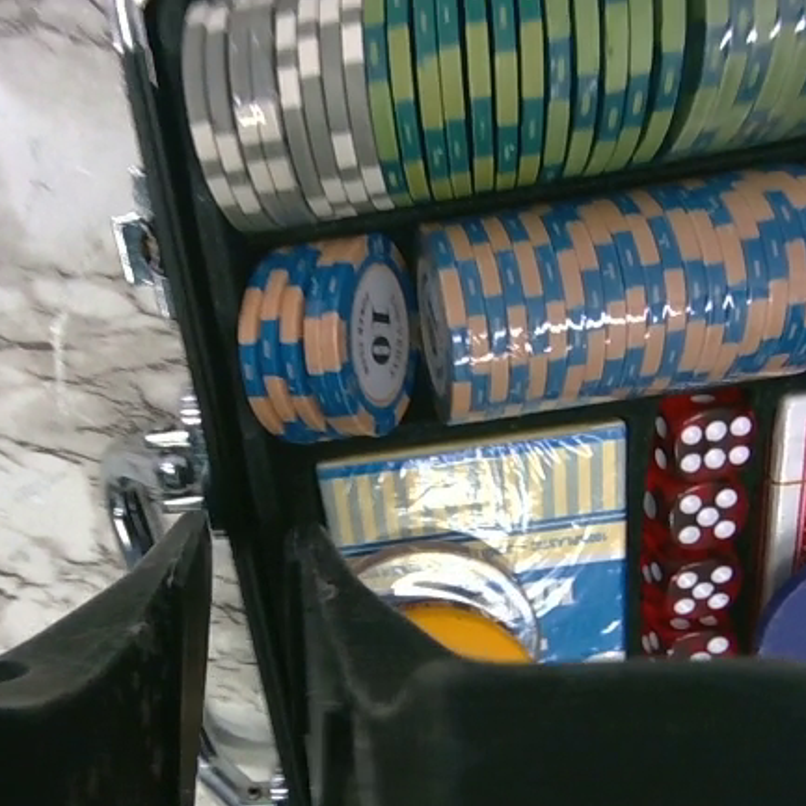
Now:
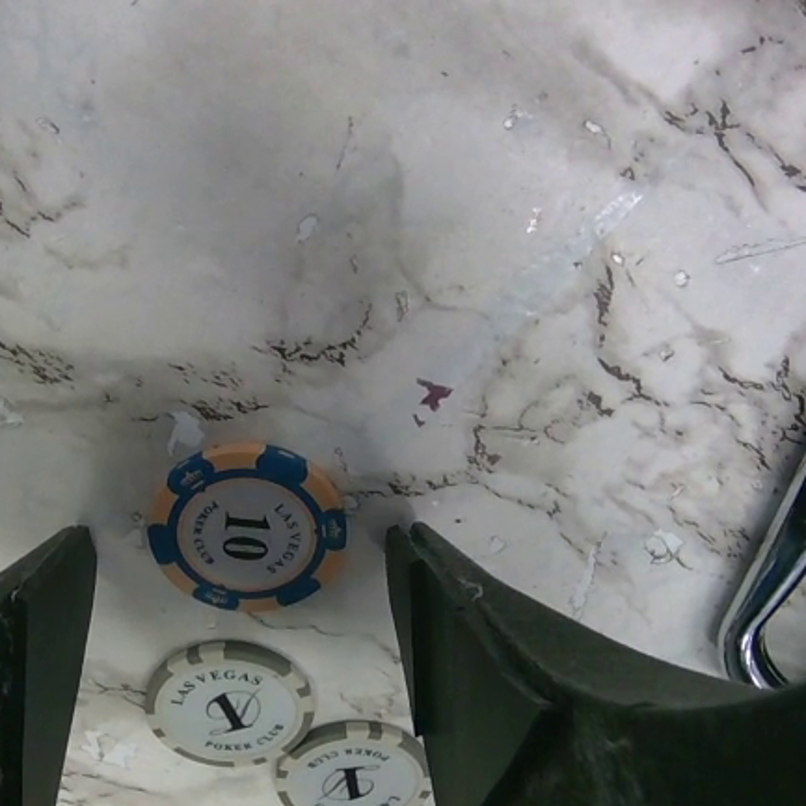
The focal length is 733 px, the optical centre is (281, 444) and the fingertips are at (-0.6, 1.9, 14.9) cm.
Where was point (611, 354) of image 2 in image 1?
out of view
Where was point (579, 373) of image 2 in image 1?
out of view
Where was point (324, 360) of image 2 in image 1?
out of view
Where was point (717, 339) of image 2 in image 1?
[49, 542]
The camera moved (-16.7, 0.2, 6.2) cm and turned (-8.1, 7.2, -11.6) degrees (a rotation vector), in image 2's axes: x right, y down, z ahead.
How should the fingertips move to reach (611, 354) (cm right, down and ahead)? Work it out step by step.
In image 1: out of view, so can't triangulate
Depth by eye: about 13.1 cm
Right of the camera = (x - centre x) * depth / focal length = (611 - 281) * 13.1 / 733 = 5.9 cm
Down from the camera = (y - centre y) * depth / focal length = (354 - 444) * 13.1 / 733 = -1.6 cm
Offset = (right, down, depth) - fingertips = (5.9, -1.6, 13.1) - (-0.6, 1.9, 14.9) = (6.5, -3.5, -1.8) cm
If I closed now, would that point be between the fingertips? no
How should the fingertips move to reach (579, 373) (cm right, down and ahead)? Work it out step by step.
In image 1: out of view, so can't triangulate
Depth by eye: about 13.3 cm
Right of the camera = (x - centre x) * depth / focal length = (579 - 281) * 13.3 / 733 = 5.4 cm
Down from the camera = (y - centre y) * depth / focal length = (373 - 444) * 13.3 / 733 = -1.3 cm
Offset = (right, down, depth) - fingertips = (5.4, -1.3, 13.3) - (-0.6, 1.9, 14.9) = (6.0, -3.2, -1.6) cm
If I closed now, would that point be between the fingertips? no
